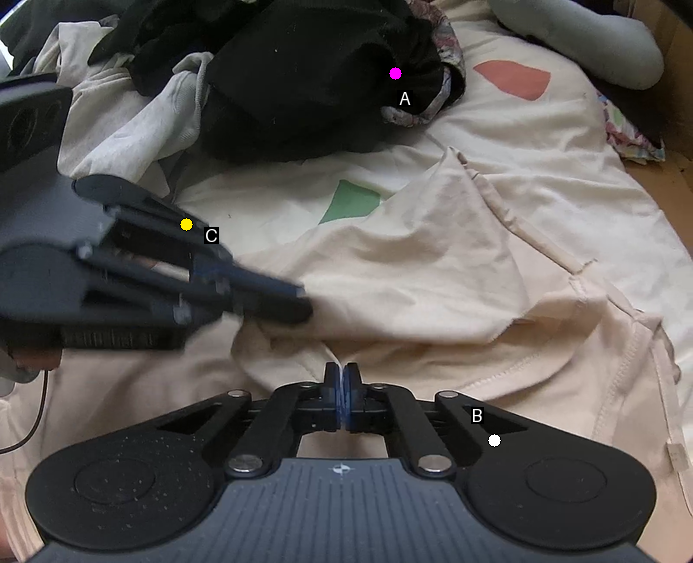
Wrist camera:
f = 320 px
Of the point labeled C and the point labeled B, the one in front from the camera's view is the point labeled B.
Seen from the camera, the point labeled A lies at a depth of two hundred two millimetres.
